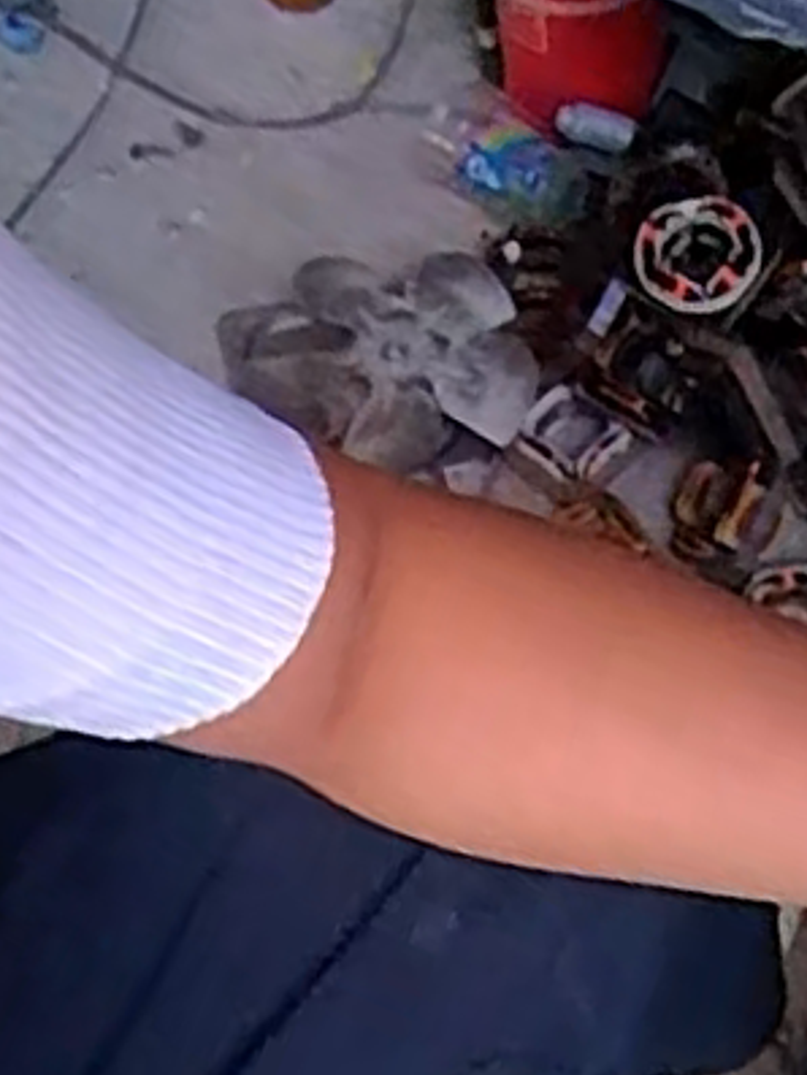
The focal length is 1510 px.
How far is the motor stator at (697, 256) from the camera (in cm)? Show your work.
Edge pixels: (631, 256), (764, 256)
Actual span ≈ 8.5 cm
Apparent span = 764 - 631 = 133 px
Distance from the camera = focal length · actual span / apparent span = 1510 · 8.5 / 133 = 96.5 cm
